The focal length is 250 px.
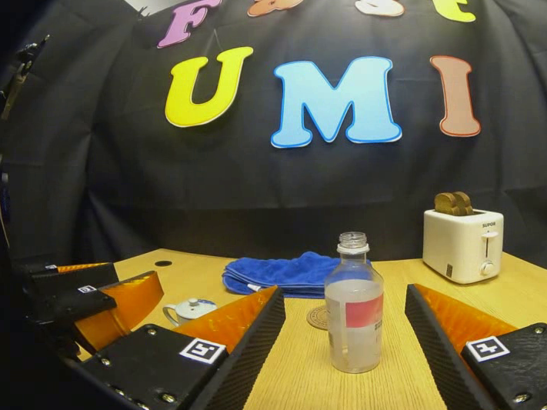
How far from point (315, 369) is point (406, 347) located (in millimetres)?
121

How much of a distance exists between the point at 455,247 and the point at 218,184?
0.63m

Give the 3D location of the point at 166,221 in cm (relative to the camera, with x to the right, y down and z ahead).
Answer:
(-36.2, 6.8, 77.0)

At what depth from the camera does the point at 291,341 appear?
0.30 meters

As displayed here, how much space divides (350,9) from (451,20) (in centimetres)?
39.2

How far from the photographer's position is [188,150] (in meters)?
0.73

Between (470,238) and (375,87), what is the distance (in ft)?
1.69

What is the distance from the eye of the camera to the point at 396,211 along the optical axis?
0.58m

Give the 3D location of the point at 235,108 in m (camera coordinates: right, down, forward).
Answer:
(-0.127, -0.315, 0.683)

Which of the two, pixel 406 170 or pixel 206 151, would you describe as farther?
pixel 206 151

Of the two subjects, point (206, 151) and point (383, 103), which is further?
point (206, 151)

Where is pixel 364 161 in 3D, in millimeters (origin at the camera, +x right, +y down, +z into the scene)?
(230, -127, 590)

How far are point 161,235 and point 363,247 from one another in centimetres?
74.5

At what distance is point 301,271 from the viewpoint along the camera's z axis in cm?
51.5

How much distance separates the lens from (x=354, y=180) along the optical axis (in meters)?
0.60

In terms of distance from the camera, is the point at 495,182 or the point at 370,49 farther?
the point at 370,49

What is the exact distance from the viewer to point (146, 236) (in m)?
0.78

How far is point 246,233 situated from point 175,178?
0.993ft

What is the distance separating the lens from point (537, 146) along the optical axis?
39.7cm

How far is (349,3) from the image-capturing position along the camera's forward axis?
58.1 centimetres

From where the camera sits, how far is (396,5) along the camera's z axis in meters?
0.53
